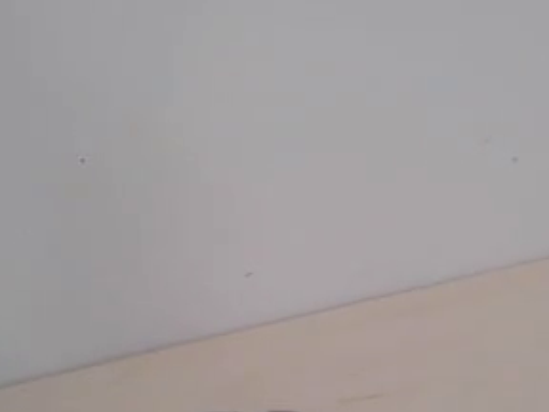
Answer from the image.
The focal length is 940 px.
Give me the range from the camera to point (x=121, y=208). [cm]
The range from the camera to point (x=121, y=208) is 67.3 centimeters.
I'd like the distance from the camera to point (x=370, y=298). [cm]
Measured from the camera, point (x=370, y=298) is 69.4 centimeters away.
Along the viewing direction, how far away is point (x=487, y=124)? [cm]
From the lens, point (x=487, y=124) is about 64.1 centimeters away.
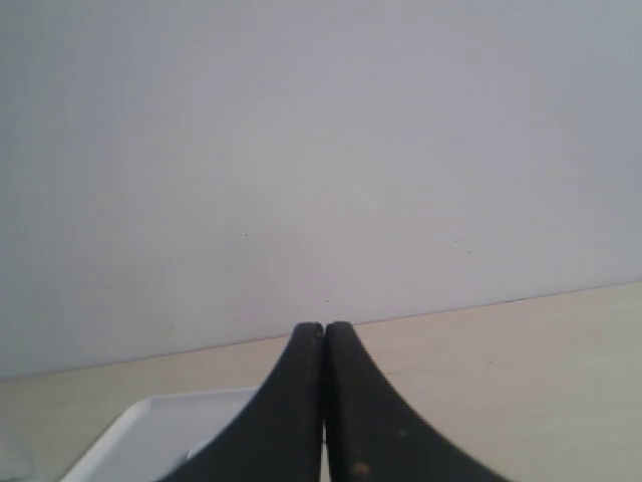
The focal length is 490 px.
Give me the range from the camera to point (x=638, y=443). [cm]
The range from the camera to point (x=638, y=443) is 39.8 centimeters.
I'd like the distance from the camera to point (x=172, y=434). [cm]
Measured from the camera, point (x=172, y=434) is 55.5 centimeters away.
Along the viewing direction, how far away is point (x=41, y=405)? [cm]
From the lens, point (x=41, y=405) is about 69.3 centimeters away.
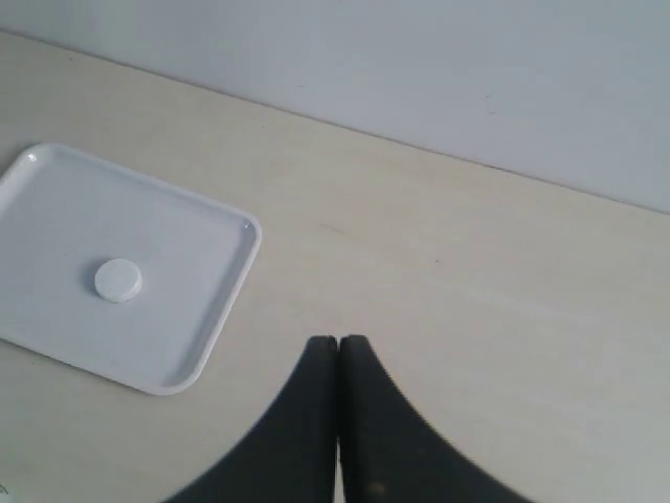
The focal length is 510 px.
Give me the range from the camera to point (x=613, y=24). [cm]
The range from the camera to point (x=613, y=24) is 41.2 centimeters.
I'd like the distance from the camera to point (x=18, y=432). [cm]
Measured from the camera, point (x=18, y=432) is 43.2 centimeters away.
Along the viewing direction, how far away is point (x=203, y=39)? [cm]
From the lens, point (x=203, y=39) is about 52.8 centimeters away.
